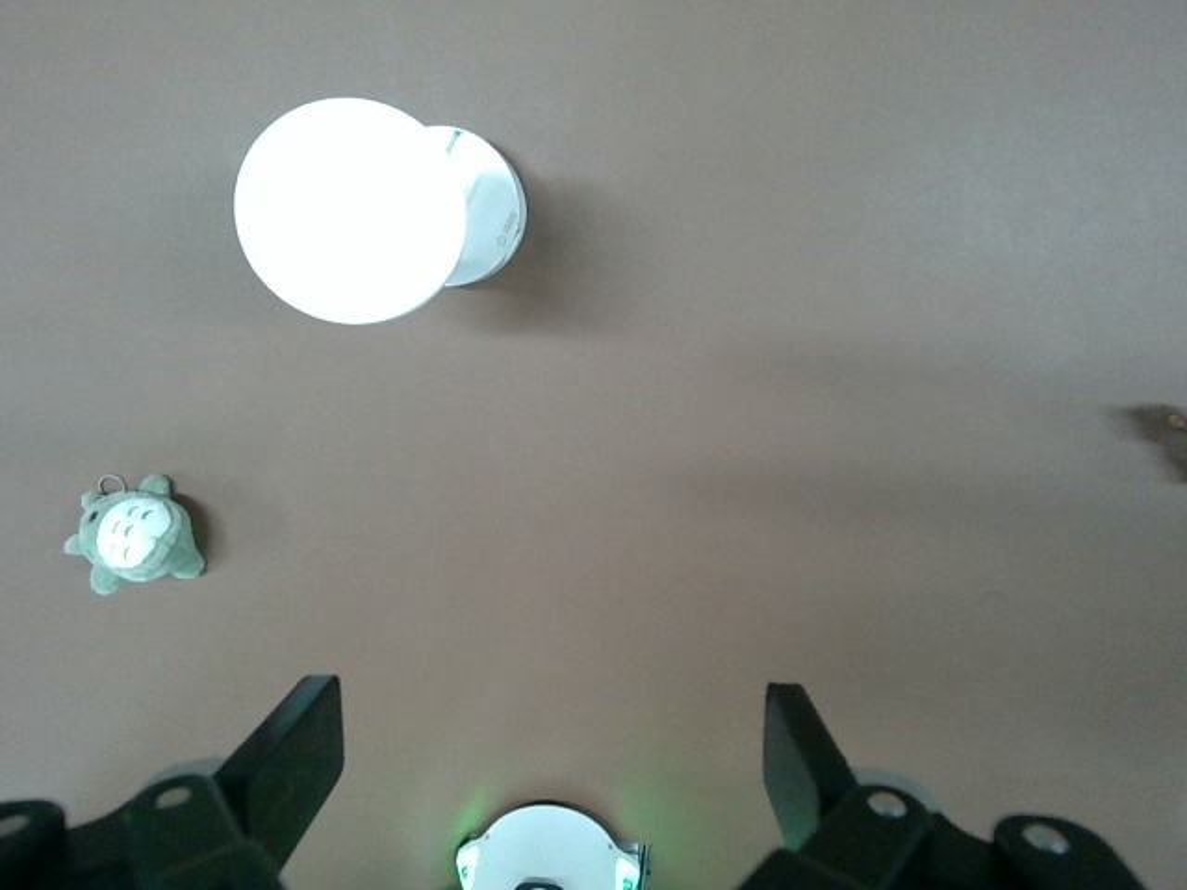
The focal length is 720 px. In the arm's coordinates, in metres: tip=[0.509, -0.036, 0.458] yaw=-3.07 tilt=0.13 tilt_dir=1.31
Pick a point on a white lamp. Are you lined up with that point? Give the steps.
White lamp: pixel (368, 208)
Spot straight below the gripper: (609, 414)
Gap right in the image ≈ -0.115 m
Gap up in the image ≈ 0.144 m
Image right, in the arm's axes = (cos(yaw), sin(yaw)) = (cos(-3.07), sin(-3.07)) = (-0.997, -0.072)
Image up, in the arm's axes = (-sin(yaw), cos(yaw)) = (0.072, -0.997)
Move = gap right * image right + gap up * image up = -0.115 * (-0.997, -0.072) + 0.144 * (0.072, -0.997) = (0.125, -0.135) m
Target = tip + move = (0.509, -0.036) + (0.125, -0.135) = (0.634, -0.171) m
Length of the move = sqrt(0.125^2 + (-0.135)^2) = 0.184 m
Lined up (within 0.02 m)? 0.184 >= 0.02, so no
